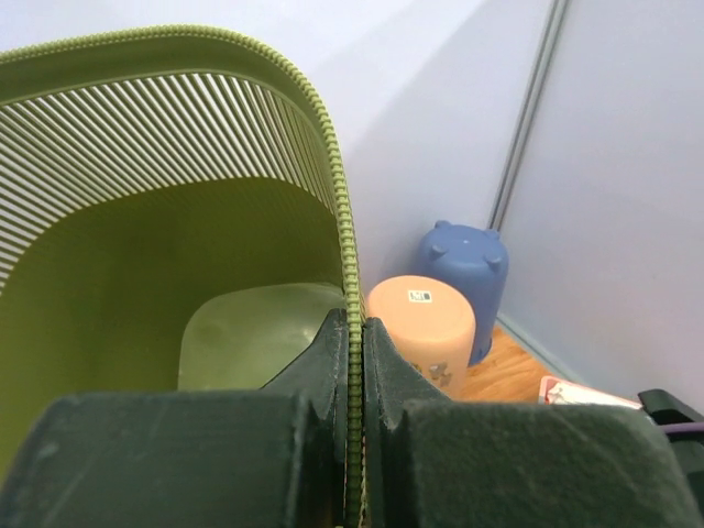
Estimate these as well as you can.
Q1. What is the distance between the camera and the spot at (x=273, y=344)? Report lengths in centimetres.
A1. about 26.6 cm

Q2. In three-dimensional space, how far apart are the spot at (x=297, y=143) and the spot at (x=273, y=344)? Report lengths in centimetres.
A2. about 12.7 cm

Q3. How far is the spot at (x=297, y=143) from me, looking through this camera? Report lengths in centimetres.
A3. about 20.0 cm

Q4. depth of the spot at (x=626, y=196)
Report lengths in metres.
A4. about 0.864 m

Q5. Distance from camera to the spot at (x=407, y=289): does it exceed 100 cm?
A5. no

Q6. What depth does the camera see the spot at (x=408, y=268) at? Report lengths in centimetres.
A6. about 111.2 cm

